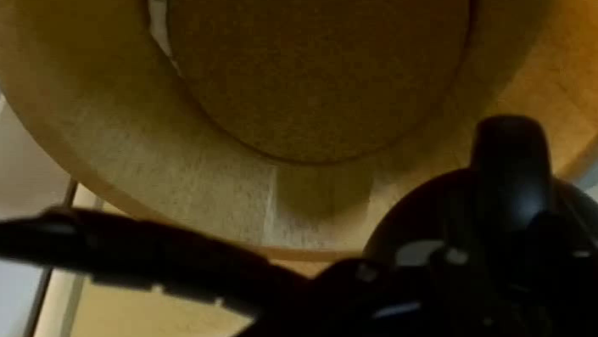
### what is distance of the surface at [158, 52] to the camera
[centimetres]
I'd estimate 36.9 centimetres.

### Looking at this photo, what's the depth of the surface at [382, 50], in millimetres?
402 millimetres.

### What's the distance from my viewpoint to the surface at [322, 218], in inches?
It's roughly 15.7 inches from the lens.

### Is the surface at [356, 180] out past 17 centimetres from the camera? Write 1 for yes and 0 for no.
1

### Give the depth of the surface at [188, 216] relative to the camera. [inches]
13.9 inches, roughly.

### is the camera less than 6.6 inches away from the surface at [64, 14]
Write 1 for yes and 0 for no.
0

